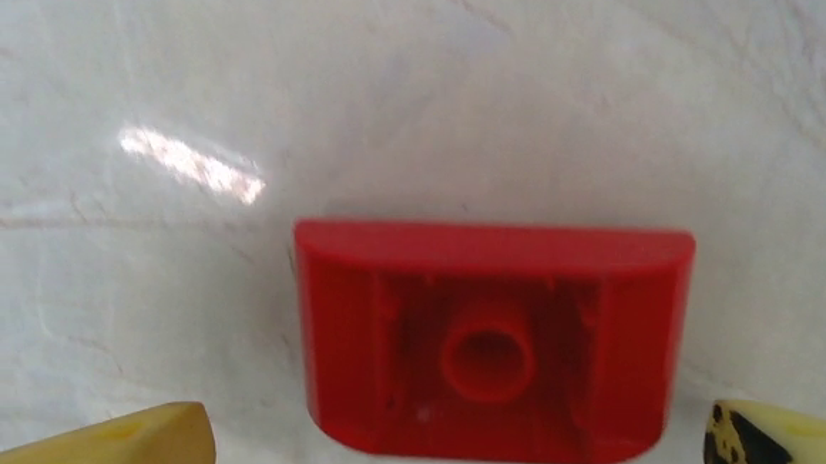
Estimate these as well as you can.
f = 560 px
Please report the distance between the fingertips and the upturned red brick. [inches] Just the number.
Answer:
0.8
